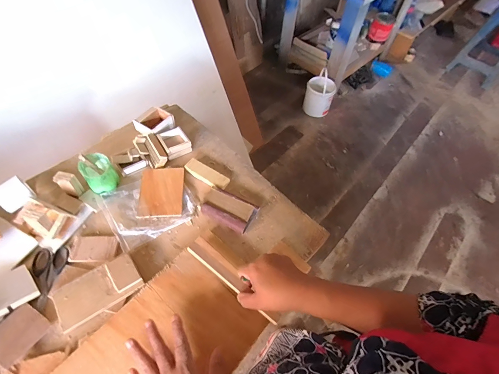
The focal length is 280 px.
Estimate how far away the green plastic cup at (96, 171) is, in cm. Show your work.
Edge pixels: (87, 154), (111, 191)
Actual span ≈ 8.8 cm
Apparent span = √((111 − 87)² + (191 − 154)²) = 44 px
Distance = focal length × actual span ÷ apparent span = 280 × 8.8 ÷ 44 = 56.0 cm
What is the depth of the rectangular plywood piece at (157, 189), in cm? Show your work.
Edge pixels: (160, 168), (160, 216)
Actual span ≈ 10.0 cm
Apparent span = 216 − 168 = 48 px
Distance = focal length × actual span ÷ apparent span = 280 × 10.0 ÷ 48 = 58.3 cm
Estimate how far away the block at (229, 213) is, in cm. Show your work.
Edge pixels: (205, 196), (252, 221)
Actual span ≈ 10.7 cm
Apparent span = √((252 − 205)² + (221 − 196)²) = 53 px
Distance = focal length × actual span ÷ apparent span = 280 × 10.7 ÷ 53 = 56.5 cm
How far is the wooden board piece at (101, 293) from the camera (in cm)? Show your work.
Edge pixels: (56, 314), (136, 267)
Actual span ≈ 15.0 cm
Apparent span = √((136 − 56)² + (314 − 267)²) = 93 px
Distance = focal length × actual span ÷ apparent span = 280 × 15.0 ÷ 93 = 45.2 cm
